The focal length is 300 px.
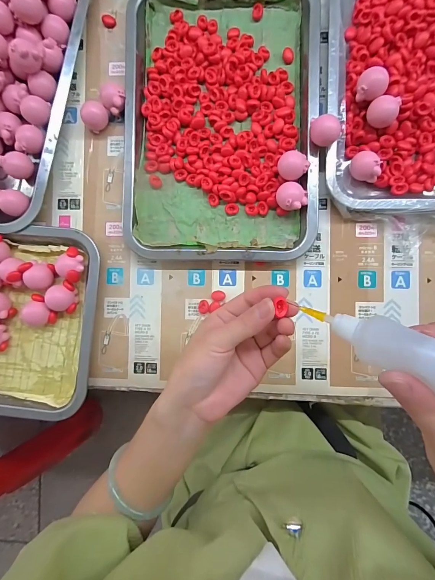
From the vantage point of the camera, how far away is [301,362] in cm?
33.6

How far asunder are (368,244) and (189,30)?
12.40 inches

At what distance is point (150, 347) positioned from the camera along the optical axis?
1.154 ft

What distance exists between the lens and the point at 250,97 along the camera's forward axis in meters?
0.325

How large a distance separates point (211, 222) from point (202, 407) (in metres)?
0.200

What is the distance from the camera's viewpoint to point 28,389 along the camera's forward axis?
14.26 inches

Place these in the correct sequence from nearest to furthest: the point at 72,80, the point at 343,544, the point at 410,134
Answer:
the point at 343,544 → the point at 410,134 → the point at 72,80

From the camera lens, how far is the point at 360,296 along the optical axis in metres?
0.329

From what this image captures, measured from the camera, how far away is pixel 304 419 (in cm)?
38.0

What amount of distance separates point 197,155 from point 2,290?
0.276m

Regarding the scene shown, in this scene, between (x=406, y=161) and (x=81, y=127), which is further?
(x=81, y=127)

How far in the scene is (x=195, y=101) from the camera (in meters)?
0.336

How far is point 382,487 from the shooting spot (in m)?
0.365

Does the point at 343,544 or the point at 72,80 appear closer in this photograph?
the point at 343,544

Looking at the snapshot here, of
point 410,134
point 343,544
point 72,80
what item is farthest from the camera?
point 72,80

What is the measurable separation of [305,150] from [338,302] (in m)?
0.171

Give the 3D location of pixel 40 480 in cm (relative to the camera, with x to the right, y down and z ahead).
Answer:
(-66.7, 71.6, 117.6)

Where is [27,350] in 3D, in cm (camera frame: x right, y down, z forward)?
(-22.4, 7.1, 36.3)

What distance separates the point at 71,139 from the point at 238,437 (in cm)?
41.3

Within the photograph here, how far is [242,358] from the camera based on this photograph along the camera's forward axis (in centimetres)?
25.0

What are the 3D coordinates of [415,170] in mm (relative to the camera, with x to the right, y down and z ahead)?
(209, -126, 306)

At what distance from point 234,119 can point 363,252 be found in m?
0.209

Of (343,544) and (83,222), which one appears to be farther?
(83,222)
